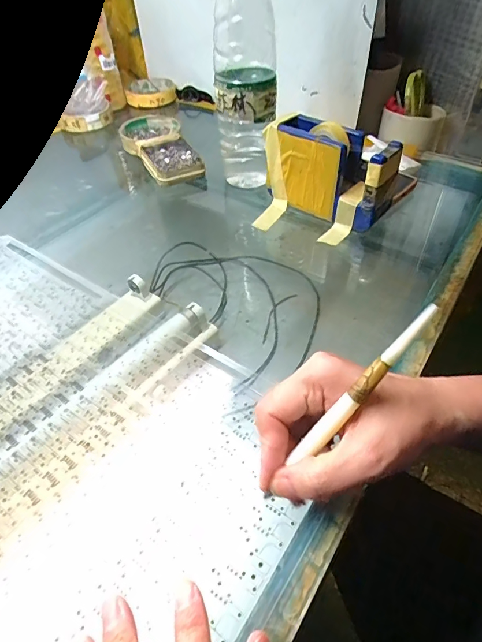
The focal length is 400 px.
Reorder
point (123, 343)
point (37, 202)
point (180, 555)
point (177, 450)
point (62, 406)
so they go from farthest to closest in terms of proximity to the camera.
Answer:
point (37, 202)
point (123, 343)
point (62, 406)
point (177, 450)
point (180, 555)

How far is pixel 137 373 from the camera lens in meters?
0.301

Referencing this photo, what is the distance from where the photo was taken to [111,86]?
681 millimetres

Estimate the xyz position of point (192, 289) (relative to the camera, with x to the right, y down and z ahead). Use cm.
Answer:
(-7.1, -4.7, 60.2)

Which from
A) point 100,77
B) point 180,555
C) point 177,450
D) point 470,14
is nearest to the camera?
point 180,555

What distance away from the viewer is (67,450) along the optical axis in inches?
10.35

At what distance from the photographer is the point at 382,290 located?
59.5 centimetres

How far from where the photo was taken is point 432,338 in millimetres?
313

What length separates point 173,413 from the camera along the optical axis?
0.275 meters

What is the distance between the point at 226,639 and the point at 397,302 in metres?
0.488

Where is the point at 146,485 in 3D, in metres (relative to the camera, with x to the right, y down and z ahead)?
(-0.056, 0.098, 0.242)

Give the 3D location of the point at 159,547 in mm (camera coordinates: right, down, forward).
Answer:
(-44, 122, 220)

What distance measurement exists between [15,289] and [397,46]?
64.3 cm

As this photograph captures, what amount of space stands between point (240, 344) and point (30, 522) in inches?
13.31

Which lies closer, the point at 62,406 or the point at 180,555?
the point at 180,555

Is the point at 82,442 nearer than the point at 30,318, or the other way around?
the point at 82,442

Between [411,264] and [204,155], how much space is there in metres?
0.431

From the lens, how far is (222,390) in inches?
11.15

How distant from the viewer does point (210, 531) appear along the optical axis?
0.731 feet

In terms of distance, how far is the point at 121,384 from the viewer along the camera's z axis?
29.6 centimetres

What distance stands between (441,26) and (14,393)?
2.164 feet

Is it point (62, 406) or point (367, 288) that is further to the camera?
point (367, 288)

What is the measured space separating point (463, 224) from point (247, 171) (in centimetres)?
32.5
